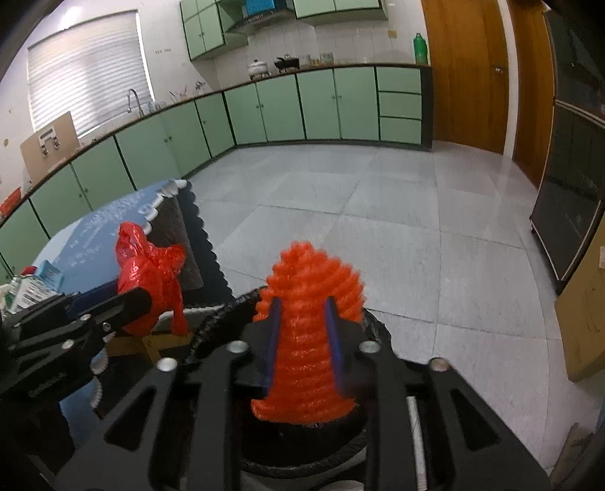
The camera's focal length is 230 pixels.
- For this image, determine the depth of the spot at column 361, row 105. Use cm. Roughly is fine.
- 165 centimetres
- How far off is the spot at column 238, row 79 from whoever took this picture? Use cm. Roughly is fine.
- 235 centimetres
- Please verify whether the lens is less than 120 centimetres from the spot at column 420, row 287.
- Yes
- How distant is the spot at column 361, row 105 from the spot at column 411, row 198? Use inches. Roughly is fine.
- 42 inches
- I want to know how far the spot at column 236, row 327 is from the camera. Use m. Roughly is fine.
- 0.42 metres
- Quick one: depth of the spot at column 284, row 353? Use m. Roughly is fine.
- 0.11 metres
